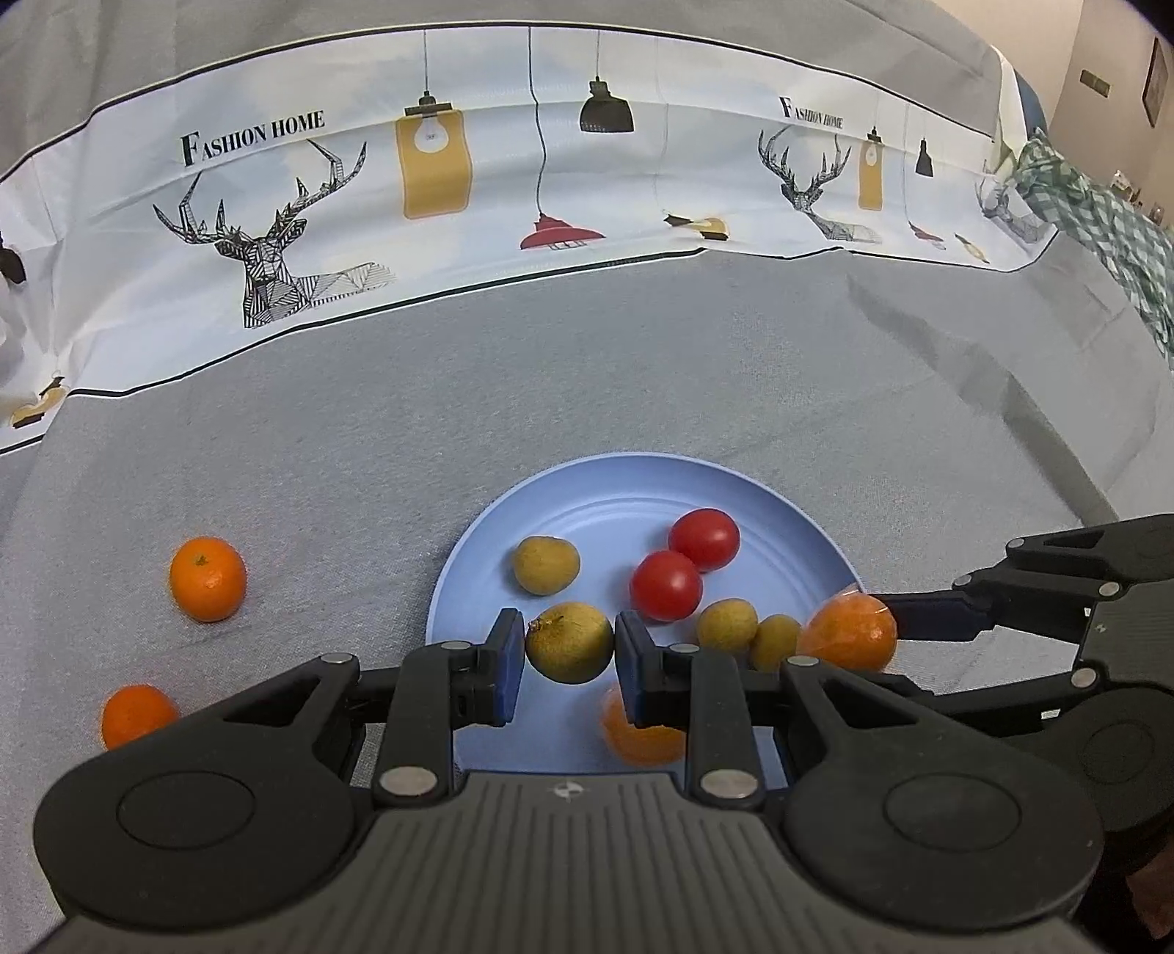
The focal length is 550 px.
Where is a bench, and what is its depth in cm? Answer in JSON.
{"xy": [331, 456], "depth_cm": 28.3}
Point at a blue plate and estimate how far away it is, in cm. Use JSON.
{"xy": [734, 478], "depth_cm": 27.3}
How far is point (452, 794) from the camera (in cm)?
6.0
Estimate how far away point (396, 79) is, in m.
0.354
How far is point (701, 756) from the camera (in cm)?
6.7
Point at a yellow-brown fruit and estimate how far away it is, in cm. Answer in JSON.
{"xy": [569, 641], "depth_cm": 14.1}
